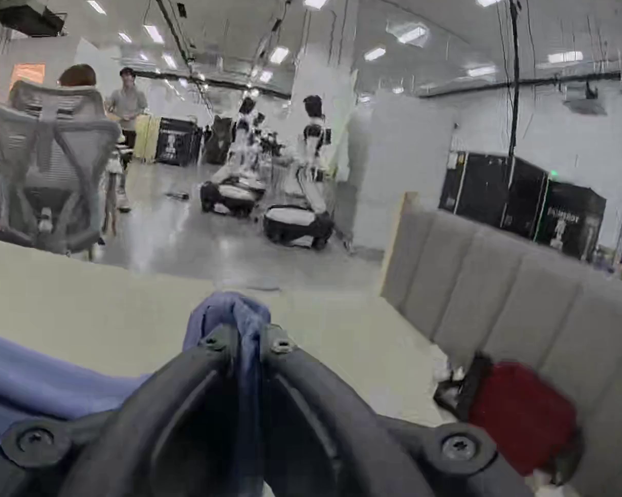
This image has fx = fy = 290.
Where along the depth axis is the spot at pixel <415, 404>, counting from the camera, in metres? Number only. 0.535
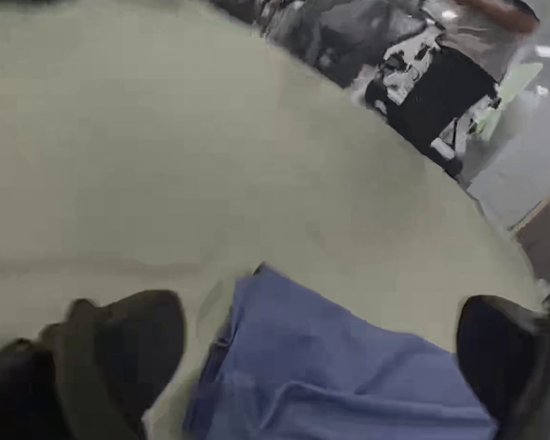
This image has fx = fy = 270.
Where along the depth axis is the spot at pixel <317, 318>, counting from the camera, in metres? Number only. 0.219
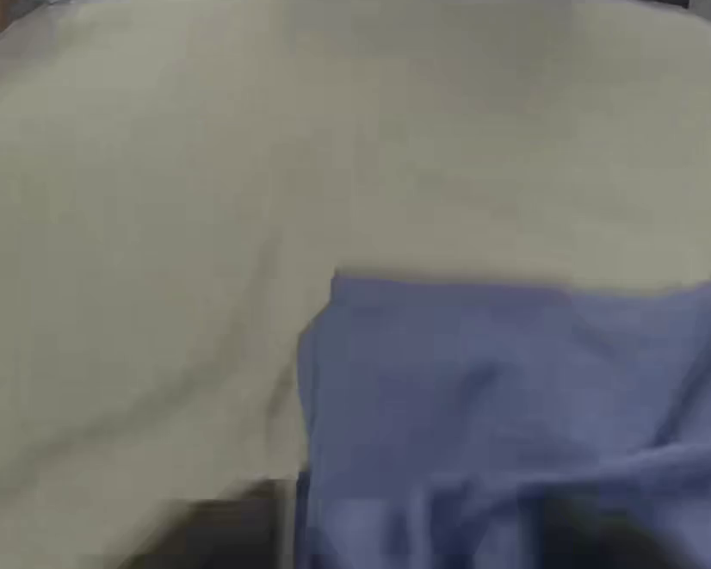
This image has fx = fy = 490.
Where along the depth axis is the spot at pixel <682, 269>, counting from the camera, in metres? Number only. 0.219
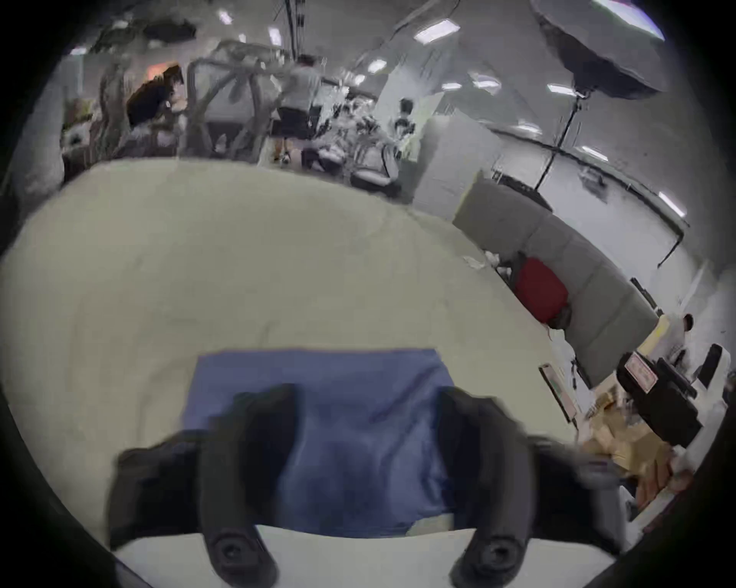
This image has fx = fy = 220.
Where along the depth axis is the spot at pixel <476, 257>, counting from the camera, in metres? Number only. 0.761
